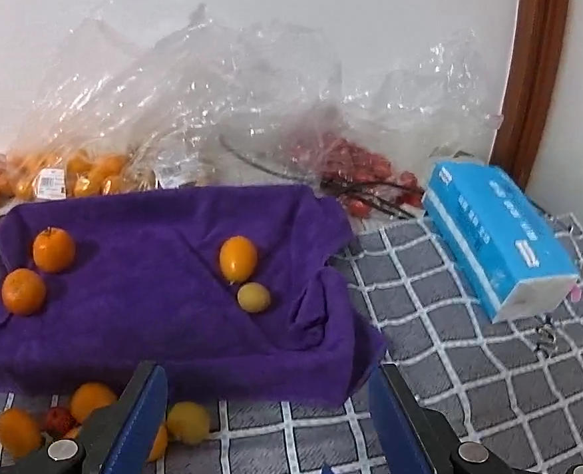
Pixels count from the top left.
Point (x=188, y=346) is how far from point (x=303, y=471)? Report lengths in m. 0.124
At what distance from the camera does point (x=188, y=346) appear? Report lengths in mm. 287
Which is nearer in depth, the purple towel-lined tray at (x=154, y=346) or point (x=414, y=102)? purple towel-lined tray at (x=154, y=346)
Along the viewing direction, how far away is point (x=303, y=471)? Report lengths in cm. 21.7
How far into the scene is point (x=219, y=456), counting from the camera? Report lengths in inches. 8.9
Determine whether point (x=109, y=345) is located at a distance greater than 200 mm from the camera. yes
